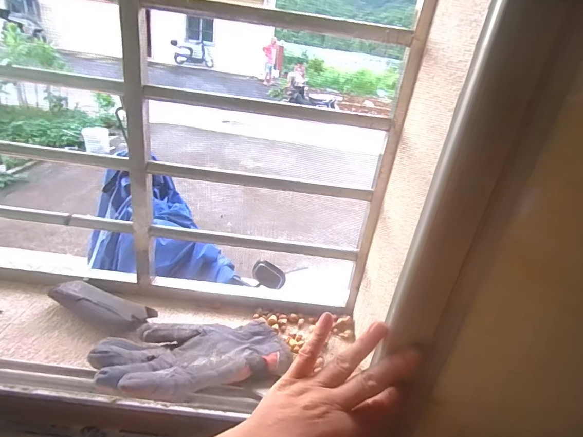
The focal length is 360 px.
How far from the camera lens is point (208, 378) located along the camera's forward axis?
438mm

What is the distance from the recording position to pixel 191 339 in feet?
1.700

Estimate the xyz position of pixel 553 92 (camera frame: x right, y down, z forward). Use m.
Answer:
(0.166, -0.080, 0.227)

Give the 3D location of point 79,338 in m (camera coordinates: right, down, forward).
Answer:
(-0.330, 0.186, 0.559)

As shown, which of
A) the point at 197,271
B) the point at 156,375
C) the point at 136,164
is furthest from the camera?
the point at 197,271

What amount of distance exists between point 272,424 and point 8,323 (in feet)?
1.762

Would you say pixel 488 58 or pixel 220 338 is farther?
pixel 220 338

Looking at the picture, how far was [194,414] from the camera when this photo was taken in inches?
14.91

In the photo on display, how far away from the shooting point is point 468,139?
0.237 metres

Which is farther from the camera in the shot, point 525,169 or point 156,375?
point 156,375

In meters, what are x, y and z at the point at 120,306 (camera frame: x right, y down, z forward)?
(-0.283, 0.146, 0.592)

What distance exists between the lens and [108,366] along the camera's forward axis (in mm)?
422

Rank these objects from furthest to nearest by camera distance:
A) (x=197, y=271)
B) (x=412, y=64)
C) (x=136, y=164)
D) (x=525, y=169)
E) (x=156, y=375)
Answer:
1. (x=197, y=271)
2. (x=136, y=164)
3. (x=412, y=64)
4. (x=156, y=375)
5. (x=525, y=169)

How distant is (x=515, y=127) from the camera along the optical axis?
0.767 ft

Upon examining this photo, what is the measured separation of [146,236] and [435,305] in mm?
491

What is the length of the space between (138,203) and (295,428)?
0.446m

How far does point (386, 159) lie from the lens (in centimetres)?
54.8

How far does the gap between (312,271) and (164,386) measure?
114.9cm

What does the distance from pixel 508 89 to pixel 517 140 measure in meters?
0.036

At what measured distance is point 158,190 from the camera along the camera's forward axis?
1199 mm

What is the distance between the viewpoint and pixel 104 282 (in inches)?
26.20

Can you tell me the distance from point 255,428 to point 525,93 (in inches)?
11.76

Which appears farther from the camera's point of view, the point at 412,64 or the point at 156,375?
the point at 412,64
